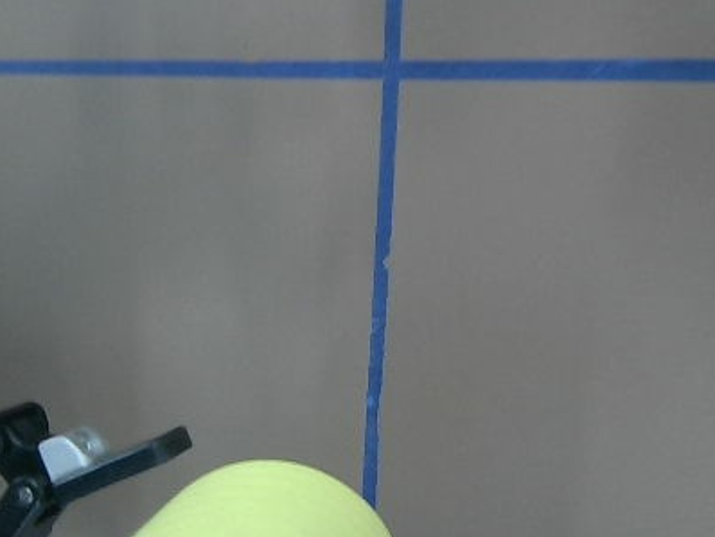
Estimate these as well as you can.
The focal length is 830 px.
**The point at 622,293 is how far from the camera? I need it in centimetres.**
about 40.5 cm

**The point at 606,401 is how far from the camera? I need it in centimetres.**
about 41.6 cm

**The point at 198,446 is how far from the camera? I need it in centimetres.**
about 56.0 cm

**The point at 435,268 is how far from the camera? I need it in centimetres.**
about 45.3 cm

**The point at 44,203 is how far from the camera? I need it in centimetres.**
about 60.4 cm

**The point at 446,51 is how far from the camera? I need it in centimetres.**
about 43.2 cm

